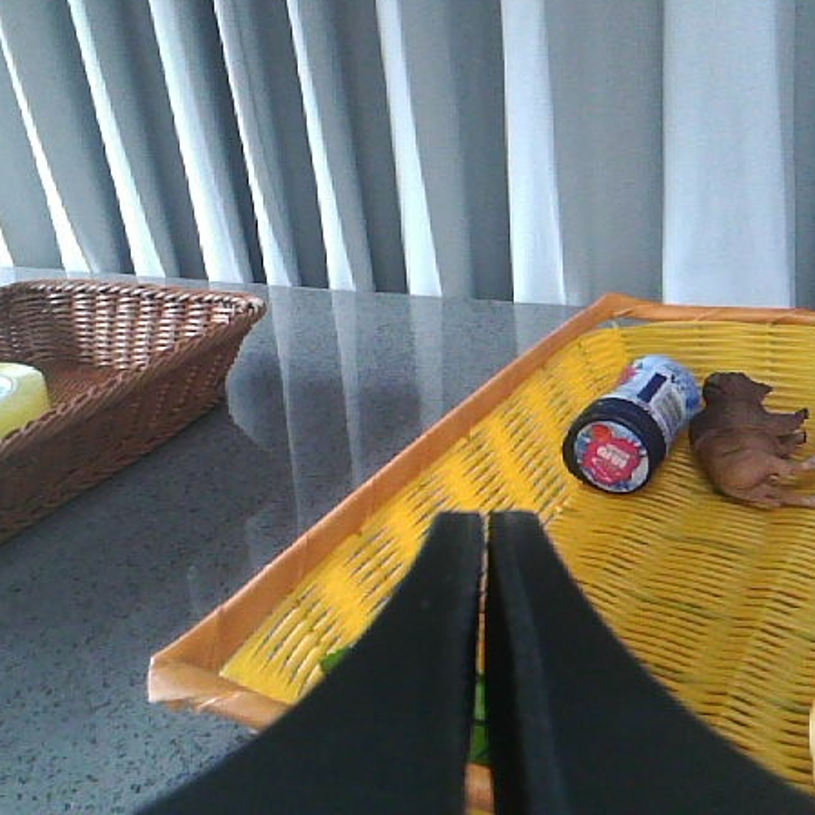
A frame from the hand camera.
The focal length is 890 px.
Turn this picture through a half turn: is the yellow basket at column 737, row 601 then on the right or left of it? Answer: left
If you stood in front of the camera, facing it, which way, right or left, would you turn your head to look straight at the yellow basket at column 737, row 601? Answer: left
